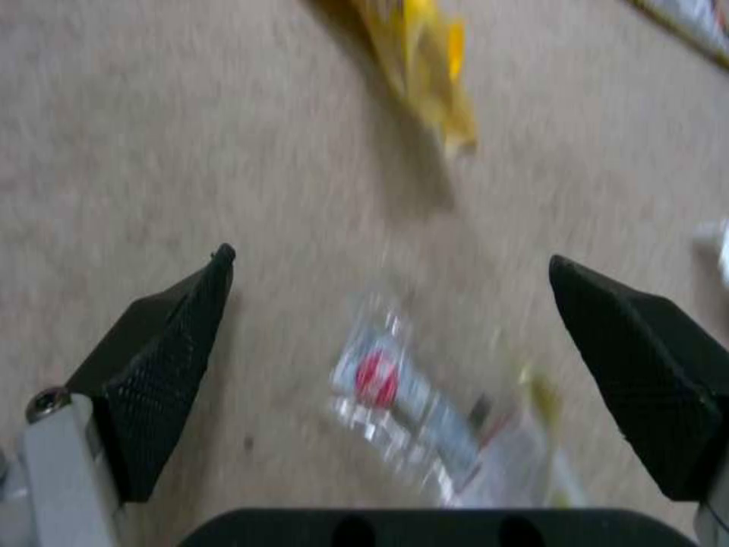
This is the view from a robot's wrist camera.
<question>Of the two, the point at (x=148, y=310) and the point at (x=76, y=475), which one is farther back?</question>
<answer>Ranking the point at (x=148, y=310) and the point at (x=76, y=475) by depth, the farther comes out as the point at (x=148, y=310).</answer>
<question>Of the two, the point at (x=171, y=314) and the point at (x=424, y=108), which one is farther back?</question>
<answer>Ranking the point at (x=171, y=314) and the point at (x=424, y=108) by depth, the farther comes out as the point at (x=424, y=108).</answer>
<question>Of the two, the point at (x=148, y=481) and the point at (x=595, y=336), which one is farther back?</question>
<answer>Ranking the point at (x=148, y=481) and the point at (x=595, y=336) by depth, the farther comes out as the point at (x=595, y=336).</answer>
<question>How far away does the point at (x=538, y=284) sit from the point where this was shot?</question>
<answer>The point at (x=538, y=284) sits 0.201 m from the camera.</answer>
<question>dist the point at (x=538, y=284) to the point at (x=595, y=336)?</question>
<answer>The point at (x=538, y=284) and the point at (x=595, y=336) sit about 0.103 m from each other.</answer>
